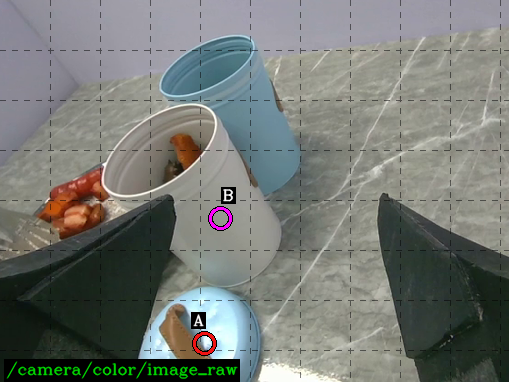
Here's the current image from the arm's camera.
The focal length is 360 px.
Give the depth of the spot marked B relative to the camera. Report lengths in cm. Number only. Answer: 30.0
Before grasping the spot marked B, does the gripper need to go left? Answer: yep
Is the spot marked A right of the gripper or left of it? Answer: left
